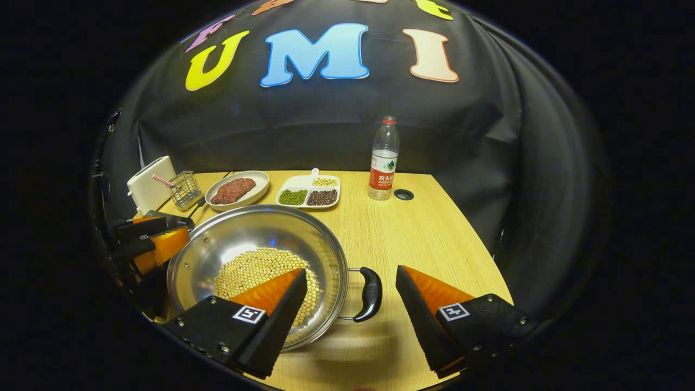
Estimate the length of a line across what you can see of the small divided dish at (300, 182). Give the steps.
Real size: about 16.6 cm
Edge pixels: (280, 188), (340, 188)
Size in the image = 340 - 280 = 60 px
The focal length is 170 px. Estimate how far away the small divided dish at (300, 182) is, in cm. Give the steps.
Distance from the camera = focal length * real size / size in the image = 170 * 16.6 / 60 = 47.0 cm
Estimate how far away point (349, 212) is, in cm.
39.3
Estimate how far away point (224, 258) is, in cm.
23.1
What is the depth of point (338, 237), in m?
0.326
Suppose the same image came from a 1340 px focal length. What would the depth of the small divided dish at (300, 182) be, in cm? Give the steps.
Distance from the camera = focal length * real size / size in the image = 1340 * 16.6 / 60 = 370.7 cm
